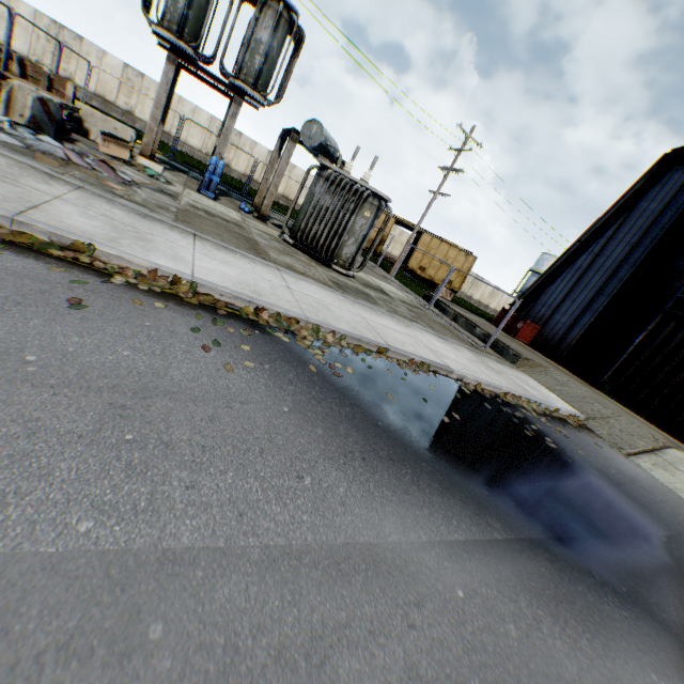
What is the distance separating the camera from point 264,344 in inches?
181

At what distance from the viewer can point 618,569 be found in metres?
3.98

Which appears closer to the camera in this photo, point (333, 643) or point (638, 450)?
point (333, 643)

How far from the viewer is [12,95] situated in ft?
24.8

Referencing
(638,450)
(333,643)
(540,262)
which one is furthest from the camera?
(540,262)

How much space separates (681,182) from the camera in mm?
15742

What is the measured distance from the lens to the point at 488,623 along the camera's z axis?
2.43 metres

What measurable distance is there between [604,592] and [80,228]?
7.34m

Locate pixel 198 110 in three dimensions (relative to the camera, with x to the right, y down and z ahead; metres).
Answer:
(-11.26, -18.13, 26.80)

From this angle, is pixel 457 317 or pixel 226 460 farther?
pixel 457 317

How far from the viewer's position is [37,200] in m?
4.59

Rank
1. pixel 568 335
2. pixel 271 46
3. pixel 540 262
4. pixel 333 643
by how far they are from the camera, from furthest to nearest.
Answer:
1. pixel 540 262
2. pixel 568 335
3. pixel 271 46
4. pixel 333 643

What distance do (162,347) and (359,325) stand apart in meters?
4.31

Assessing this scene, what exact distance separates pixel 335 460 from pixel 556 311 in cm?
1984

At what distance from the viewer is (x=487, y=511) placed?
12.1 ft

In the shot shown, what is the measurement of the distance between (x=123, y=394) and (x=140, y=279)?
2.39 m

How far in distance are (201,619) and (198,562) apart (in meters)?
0.27

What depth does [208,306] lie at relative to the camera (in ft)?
15.8

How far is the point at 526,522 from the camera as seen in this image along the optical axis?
3898 millimetres

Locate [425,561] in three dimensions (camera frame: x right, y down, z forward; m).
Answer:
(0.65, 1.70, 2.65)

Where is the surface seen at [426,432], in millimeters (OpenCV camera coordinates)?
(1165, 1238, 4688)

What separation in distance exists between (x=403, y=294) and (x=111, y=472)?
1505 centimetres

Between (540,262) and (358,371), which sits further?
(540,262)
